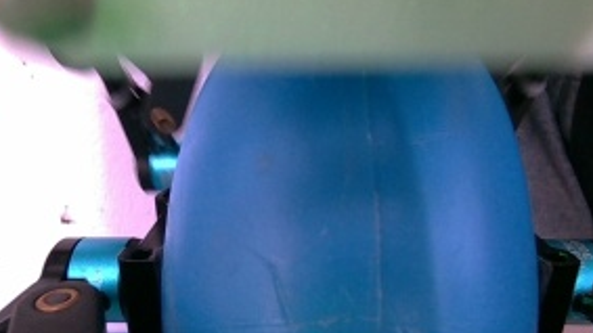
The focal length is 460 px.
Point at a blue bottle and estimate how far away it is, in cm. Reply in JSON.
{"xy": [350, 231], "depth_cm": 6.5}
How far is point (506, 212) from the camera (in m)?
0.07
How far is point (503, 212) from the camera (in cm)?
6.9
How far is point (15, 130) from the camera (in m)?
0.28
